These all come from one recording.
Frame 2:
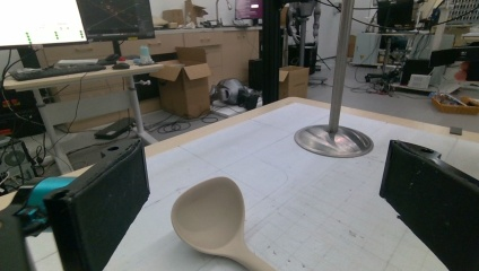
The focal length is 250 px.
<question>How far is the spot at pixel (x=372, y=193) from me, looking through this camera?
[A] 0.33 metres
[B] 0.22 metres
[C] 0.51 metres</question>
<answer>A</answer>
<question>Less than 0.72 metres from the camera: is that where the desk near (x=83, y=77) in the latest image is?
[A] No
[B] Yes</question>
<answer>A</answer>
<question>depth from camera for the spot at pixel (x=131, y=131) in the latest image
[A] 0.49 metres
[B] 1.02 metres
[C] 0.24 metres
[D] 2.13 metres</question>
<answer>D</answer>
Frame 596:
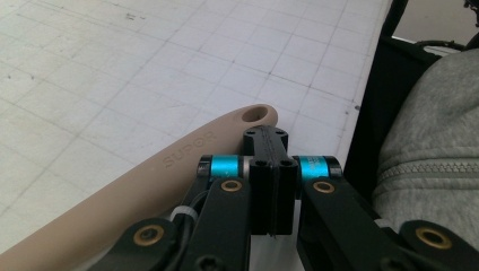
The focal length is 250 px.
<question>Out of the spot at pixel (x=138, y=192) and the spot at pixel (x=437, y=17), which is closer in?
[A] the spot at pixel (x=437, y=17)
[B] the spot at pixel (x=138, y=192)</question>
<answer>B</answer>
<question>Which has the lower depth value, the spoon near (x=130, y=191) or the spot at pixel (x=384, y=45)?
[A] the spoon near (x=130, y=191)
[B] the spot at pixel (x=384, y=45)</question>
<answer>A</answer>
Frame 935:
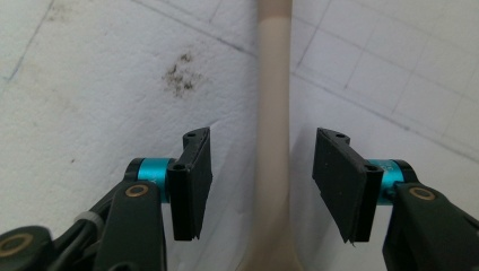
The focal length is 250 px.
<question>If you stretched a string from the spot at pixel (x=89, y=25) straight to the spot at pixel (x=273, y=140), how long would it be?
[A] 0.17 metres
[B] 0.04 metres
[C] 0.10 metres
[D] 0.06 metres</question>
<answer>C</answer>
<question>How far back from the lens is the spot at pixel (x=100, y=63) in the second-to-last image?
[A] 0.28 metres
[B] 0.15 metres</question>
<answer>B</answer>
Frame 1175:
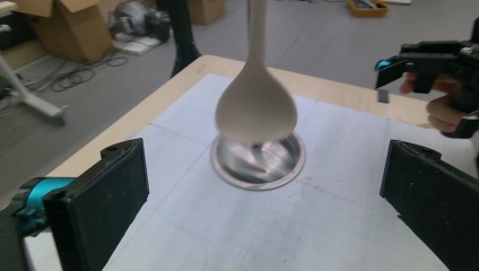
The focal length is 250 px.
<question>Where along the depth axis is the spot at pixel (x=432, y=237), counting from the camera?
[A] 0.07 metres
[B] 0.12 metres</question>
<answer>A</answer>
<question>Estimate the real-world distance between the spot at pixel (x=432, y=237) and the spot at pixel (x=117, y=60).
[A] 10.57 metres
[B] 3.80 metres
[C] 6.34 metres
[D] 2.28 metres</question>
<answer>D</answer>
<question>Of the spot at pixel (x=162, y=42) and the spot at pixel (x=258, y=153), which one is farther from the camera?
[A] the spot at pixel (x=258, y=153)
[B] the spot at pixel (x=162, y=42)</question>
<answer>B</answer>
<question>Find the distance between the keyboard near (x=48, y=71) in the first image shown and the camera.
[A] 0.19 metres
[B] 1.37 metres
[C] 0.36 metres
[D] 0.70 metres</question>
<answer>B</answer>
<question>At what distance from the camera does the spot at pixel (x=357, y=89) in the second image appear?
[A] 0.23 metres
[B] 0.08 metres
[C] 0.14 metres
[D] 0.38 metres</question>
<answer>C</answer>
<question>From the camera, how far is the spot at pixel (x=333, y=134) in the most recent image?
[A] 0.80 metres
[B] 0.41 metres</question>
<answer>B</answer>
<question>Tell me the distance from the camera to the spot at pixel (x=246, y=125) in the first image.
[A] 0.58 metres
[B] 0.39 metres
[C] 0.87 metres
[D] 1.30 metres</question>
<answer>A</answer>
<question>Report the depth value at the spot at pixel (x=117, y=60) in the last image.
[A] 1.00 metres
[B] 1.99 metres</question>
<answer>B</answer>
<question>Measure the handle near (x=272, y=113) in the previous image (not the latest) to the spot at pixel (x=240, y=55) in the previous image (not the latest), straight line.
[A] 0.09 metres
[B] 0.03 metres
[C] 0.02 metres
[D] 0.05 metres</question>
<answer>B</answer>
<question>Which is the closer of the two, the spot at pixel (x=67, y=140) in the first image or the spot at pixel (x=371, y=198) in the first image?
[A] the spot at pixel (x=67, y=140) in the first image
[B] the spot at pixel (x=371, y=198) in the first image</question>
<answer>B</answer>
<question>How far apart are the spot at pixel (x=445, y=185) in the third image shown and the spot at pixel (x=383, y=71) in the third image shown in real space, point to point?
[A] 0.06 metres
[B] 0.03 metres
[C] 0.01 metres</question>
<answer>A</answer>
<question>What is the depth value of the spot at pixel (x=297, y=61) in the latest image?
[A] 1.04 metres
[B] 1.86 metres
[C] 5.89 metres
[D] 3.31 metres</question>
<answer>B</answer>
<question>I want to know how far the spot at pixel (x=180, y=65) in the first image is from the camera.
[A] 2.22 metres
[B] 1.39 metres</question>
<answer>A</answer>
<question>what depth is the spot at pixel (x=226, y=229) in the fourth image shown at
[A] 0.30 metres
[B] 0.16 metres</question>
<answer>A</answer>
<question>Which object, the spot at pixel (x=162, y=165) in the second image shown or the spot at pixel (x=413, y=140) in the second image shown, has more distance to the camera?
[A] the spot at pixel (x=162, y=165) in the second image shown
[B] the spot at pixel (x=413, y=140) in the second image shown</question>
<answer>B</answer>
